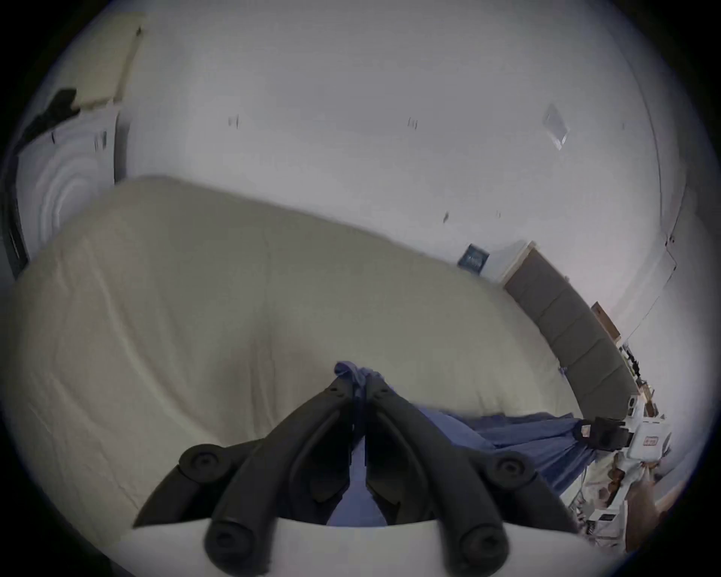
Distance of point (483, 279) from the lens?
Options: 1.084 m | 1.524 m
1.084 m

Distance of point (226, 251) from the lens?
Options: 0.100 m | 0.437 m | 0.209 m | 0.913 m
0.437 m

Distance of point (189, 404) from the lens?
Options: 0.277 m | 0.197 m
0.197 m

